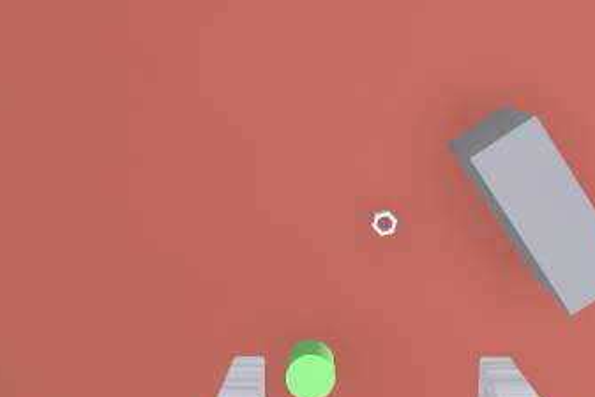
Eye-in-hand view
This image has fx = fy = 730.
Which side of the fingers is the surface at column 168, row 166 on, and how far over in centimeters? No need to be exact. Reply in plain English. Measured sideways from the fingers, the position of the surface at column 168, row 166 is 10 cm left.
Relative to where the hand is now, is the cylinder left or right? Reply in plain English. The side of the gripper that the cylinder is on is the left.
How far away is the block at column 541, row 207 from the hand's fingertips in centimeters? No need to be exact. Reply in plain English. Distance from the claw tips to the block at column 541, row 207 is estimated at 25 cm.
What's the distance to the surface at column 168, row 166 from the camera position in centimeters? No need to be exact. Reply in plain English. In camera coordinates, the surface at column 168, row 166 has a depth of 42 cm.
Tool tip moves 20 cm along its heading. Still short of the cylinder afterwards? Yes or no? yes
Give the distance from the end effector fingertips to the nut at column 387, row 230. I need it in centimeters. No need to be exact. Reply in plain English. From the fingertips, the distance to the nut at column 387, row 230 comes to 29 cm.
